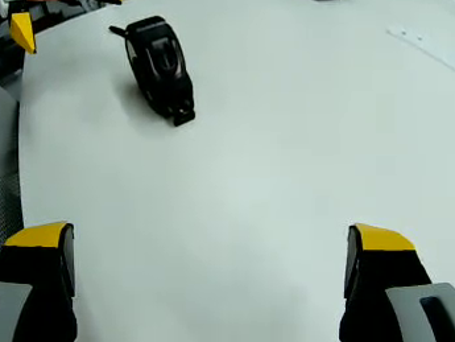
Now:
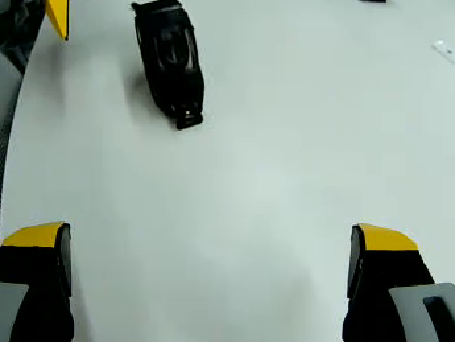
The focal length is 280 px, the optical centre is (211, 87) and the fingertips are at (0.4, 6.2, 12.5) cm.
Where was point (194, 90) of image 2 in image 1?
[185, 91]
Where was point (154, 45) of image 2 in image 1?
[148, 55]
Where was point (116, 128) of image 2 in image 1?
[117, 132]
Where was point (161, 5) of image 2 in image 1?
[147, 23]
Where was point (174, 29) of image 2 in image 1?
[164, 41]
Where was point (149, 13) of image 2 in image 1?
[137, 31]
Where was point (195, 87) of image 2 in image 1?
[185, 89]
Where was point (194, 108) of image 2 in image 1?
[187, 106]
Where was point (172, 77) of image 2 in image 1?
[163, 82]
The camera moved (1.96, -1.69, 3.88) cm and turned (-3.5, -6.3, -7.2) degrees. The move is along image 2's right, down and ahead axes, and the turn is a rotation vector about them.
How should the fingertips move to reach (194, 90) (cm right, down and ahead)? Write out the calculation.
Same point in image 1: (185, 91)
Lens distortion: small
Corrected for the turn = (185, 91) rotated by (3.5, 6.3, 7.2) degrees = (217, 73)
Disparity in x = 217 − 194 = 23 px
Pixels from centre = 217 − 211 = 6 px
Depth = (focal length × move right − pixels from centre × move ahead) / disparity = (280 × 1.96 − 6 × 3.88) / 23 = (548.8 − 23.28) / 23 = 525.52 / 23 = 22.8 cm
Right of the camera = (x − centre x) × depth / focal length = (194 − 211) × 22.8 / 280 = -1.4 cm
Down from the camera = (y − centre y) × depth / focal length = (90 − 87) × 22.8 / 280 = 0.2 cm
From the fingertips = (right, down, depth) − fingertips = (-1.4, 0.2, 22.8) − (0.4, 6.2, 12.5) = (-1.8, -6.0, 10.3) cm
Between the fingers? no
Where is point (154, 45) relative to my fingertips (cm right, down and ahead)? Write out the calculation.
Same point in image 1: (148, 55)
Lens distortion: small
Corrected for the turn = (148, 55) rotated by (3.5, 6.3, 7.2) degrees = (185, 33)
Disparity in x = 185 − 154 = 31 px
Pixels from centre = 185 − 211 = -26 px
Depth = (focal length × move right − pixels from centre × move ahead) / disparity = (280 × 1.96 − (-26) × 3.88) / 31 = (548.8 − (-100.88)) / 31 = 649.68 / 31 = 21.0 cm
Right of the camera = (x − centre x) × depth / focal length = (154 − 211) × 21.0 / 280 = -4.3 cm
Down from the camera = (y − centre y) × depth / focal length = (45 − 87) × 21.0 / 280 = -3.1 cm
From the fingertips = (right, down, depth) − fingertips = (-4.3, -3.1, 21.0) − (0.4, 6.2, 12.5) = (-4.7, -9.3, 8.5) cm
Between the fingers? no
